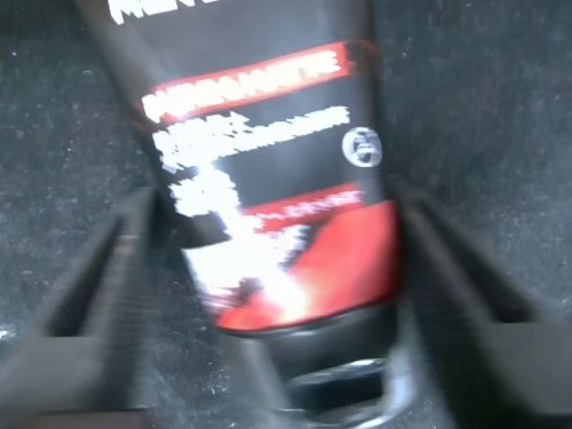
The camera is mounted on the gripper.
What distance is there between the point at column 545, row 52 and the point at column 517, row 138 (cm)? 2.5
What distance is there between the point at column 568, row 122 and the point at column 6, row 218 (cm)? 17.1
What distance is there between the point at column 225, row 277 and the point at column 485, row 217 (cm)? 9.4
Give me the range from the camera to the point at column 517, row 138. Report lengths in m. 0.140
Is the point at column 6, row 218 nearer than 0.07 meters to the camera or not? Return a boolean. false
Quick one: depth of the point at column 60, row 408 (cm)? 6.3
